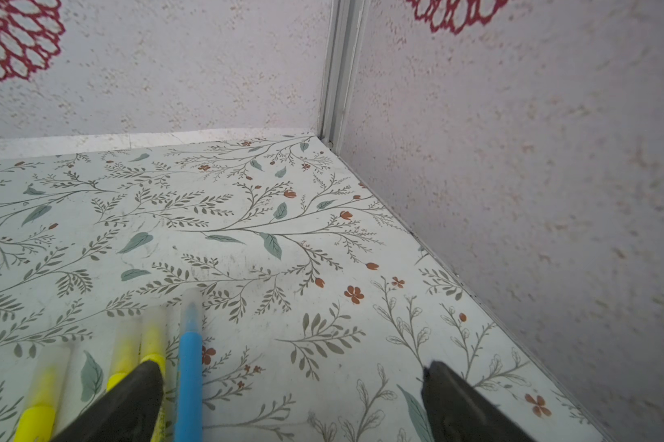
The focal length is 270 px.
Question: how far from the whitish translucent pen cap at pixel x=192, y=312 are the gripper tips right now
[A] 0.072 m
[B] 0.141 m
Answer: B

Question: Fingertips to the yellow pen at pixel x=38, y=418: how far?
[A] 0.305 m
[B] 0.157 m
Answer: B

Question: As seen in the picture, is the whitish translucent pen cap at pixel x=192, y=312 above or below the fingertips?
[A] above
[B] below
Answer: A

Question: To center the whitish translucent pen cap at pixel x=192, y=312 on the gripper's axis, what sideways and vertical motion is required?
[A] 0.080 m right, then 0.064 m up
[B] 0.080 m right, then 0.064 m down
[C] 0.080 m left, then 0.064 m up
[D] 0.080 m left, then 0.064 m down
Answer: D

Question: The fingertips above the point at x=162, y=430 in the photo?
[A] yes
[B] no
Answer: A

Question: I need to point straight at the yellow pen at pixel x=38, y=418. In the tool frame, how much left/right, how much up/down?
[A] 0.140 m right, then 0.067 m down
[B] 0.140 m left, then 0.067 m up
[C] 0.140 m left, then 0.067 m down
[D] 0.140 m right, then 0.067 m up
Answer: C

